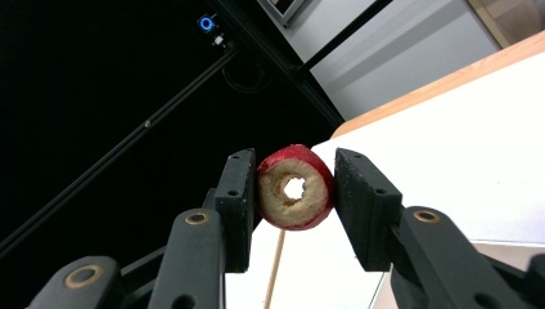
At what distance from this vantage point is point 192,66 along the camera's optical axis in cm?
131.2

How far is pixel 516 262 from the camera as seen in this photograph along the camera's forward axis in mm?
152

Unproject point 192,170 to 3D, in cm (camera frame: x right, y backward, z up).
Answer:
(-34.9, -122.4, -7.2)

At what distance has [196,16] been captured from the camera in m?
1.368

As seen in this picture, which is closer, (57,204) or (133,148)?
(57,204)

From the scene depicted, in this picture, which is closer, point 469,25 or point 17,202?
point 17,202

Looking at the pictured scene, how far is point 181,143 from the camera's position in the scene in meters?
1.216

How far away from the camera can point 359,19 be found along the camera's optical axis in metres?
1.050

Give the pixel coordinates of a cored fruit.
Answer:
[296,188]

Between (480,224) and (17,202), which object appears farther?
(17,202)

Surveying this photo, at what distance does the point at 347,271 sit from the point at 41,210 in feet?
3.550

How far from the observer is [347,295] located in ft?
0.779

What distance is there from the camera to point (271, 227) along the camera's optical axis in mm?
470

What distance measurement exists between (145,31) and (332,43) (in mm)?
818

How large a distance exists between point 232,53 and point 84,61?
632 mm

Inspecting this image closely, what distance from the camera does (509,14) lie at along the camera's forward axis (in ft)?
3.449

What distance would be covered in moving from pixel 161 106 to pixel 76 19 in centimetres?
45.2

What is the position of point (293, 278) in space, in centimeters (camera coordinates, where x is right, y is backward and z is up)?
(2.4, -31.4, -14.0)
